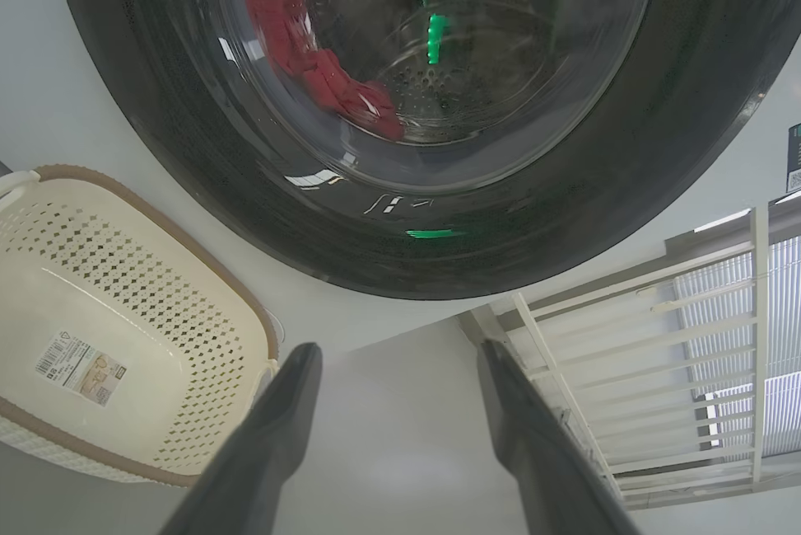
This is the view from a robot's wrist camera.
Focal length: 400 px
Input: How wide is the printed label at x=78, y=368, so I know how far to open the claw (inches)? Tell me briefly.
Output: Close to 1.8 inches.
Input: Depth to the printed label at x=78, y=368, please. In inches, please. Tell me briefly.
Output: Close to 16.0 inches.
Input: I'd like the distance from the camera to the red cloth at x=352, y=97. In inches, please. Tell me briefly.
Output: It's 15.4 inches away.
